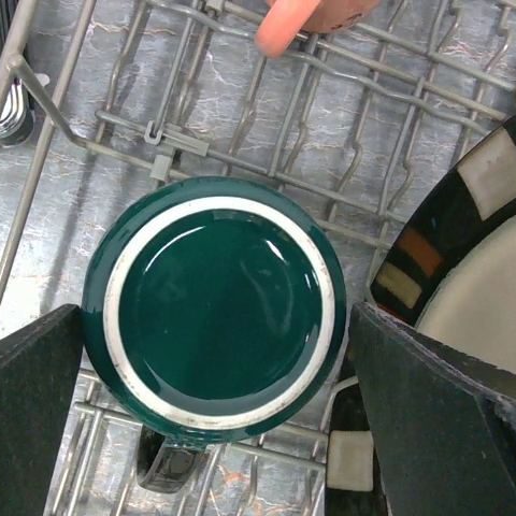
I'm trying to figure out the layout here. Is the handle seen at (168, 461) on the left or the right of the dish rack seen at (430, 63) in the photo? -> left
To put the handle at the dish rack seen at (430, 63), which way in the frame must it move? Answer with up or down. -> up
